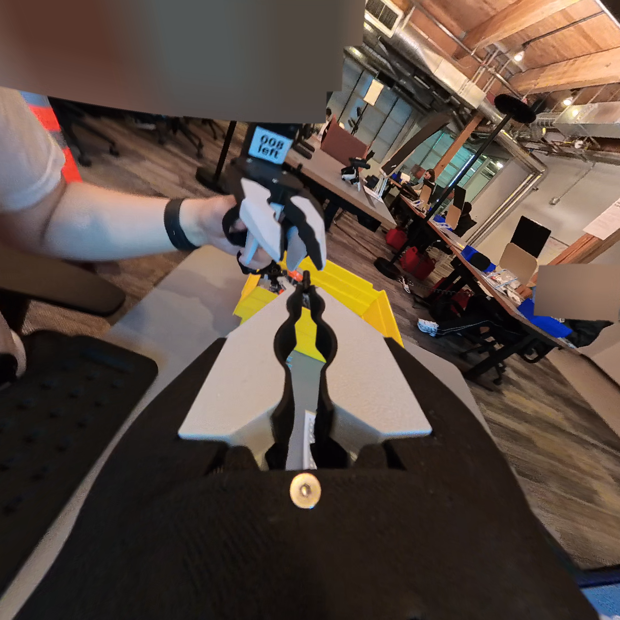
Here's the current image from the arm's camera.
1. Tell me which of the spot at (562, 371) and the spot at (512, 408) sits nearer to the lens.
spot at (512, 408)
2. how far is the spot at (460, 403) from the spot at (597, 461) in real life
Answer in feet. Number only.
12.5
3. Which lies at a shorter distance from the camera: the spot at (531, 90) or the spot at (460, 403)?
spot at (460, 403)
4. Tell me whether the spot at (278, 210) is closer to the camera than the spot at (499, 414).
Yes.
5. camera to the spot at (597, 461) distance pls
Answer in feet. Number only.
8.0
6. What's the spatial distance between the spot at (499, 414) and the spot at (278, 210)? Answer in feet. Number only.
8.7
